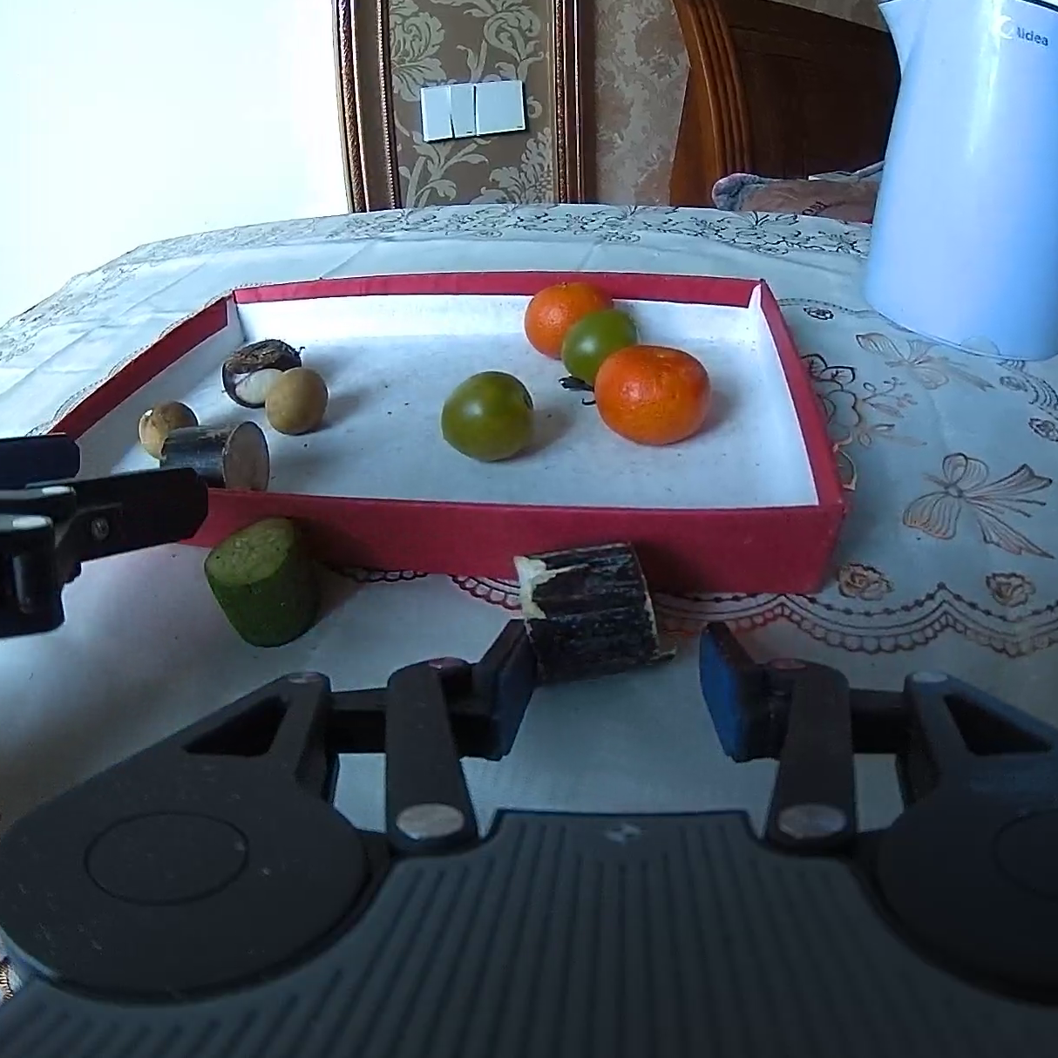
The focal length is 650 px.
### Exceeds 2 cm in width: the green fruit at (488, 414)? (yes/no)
yes

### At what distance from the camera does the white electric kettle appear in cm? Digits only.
32.2

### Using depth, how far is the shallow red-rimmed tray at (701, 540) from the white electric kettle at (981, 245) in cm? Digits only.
28.6

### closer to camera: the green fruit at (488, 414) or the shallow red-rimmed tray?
shallow red-rimmed tray

